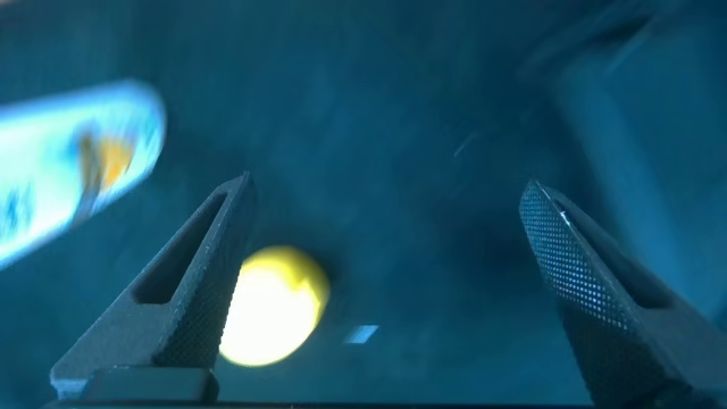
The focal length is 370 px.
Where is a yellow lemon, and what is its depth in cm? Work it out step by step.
Pixel: (281, 289)
Endpoints: (261, 365), (294, 247)
Apparent size = √((294 − 261)² + (365 − 247)²) = 123 px
Physical size ≈ 7.6 cm
Depth = focal length × physical size ÷ apparent size = 370 × 7.6 ÷ 123 = 22.9 cm
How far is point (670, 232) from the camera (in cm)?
21.1
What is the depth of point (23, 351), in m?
0.362
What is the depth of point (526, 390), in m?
0.281
